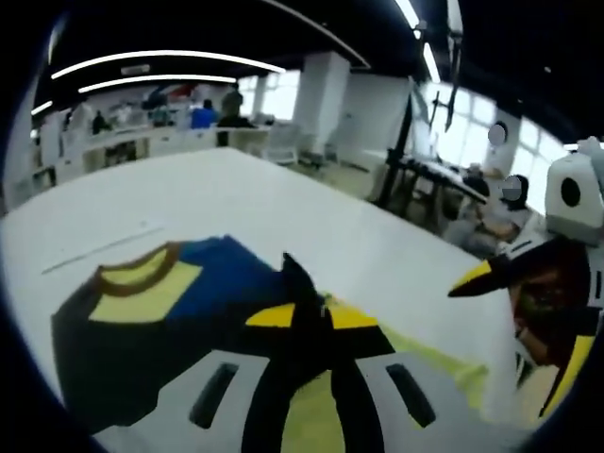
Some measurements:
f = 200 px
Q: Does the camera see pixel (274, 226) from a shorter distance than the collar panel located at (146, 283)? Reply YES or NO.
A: NO
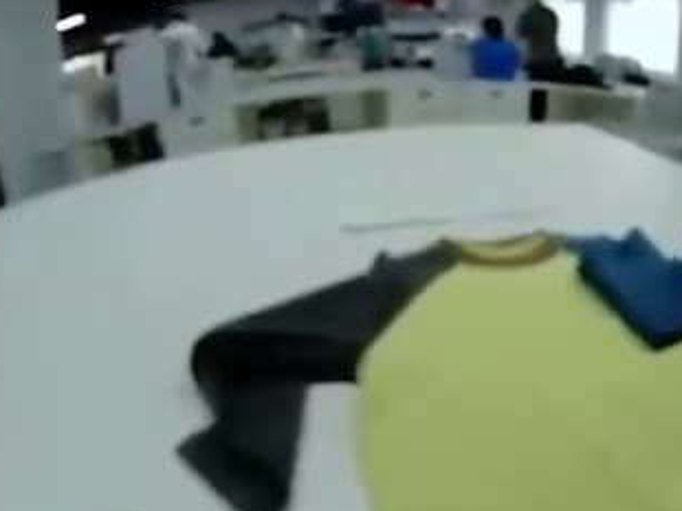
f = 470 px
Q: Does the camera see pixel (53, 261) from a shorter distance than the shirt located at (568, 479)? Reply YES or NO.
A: NO
